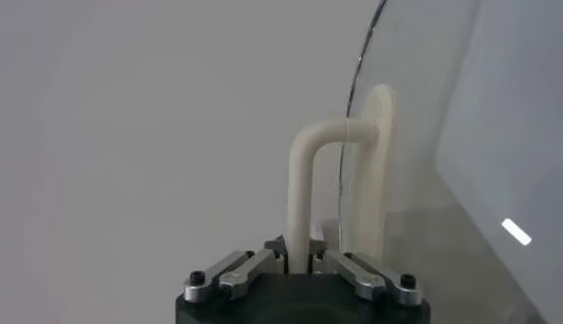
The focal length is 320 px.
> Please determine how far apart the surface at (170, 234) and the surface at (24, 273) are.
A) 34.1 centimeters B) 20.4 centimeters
A
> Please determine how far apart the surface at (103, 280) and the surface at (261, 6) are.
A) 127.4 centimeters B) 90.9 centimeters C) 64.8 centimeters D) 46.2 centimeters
C
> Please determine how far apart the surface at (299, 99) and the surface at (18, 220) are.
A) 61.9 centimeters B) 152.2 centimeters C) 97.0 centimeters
A
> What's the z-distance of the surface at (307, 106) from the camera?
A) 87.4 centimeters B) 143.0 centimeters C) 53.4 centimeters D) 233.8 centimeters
C
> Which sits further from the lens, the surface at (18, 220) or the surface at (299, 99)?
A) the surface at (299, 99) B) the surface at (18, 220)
B
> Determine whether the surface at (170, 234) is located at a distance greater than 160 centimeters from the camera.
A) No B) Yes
A
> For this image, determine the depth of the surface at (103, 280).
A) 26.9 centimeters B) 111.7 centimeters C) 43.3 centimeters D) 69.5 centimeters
D
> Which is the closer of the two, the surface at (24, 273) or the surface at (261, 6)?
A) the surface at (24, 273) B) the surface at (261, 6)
B
